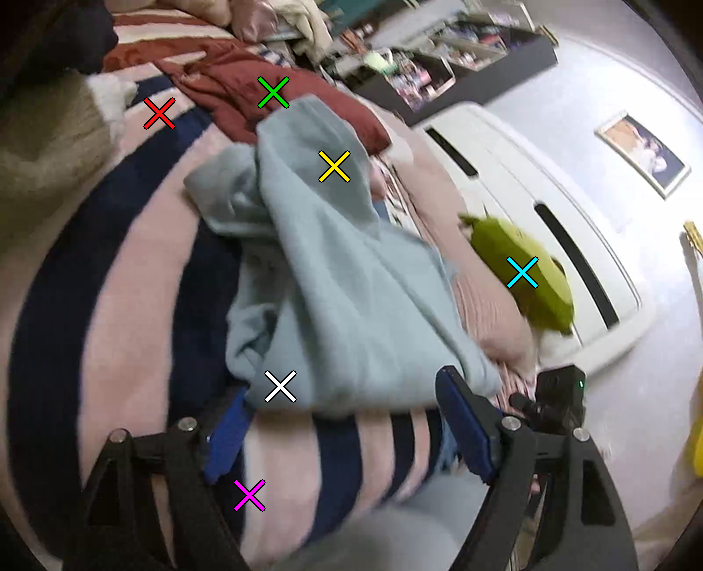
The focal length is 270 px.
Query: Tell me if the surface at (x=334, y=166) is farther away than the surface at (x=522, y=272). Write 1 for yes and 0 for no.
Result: 0
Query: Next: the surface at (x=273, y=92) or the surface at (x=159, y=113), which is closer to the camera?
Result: the surface at (x=159, y=113)
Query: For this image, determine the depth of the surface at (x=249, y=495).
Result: 8.2 centimeters
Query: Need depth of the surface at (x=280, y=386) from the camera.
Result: 9.7 centimeters
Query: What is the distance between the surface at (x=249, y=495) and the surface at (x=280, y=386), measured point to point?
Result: 5.1 centimeters
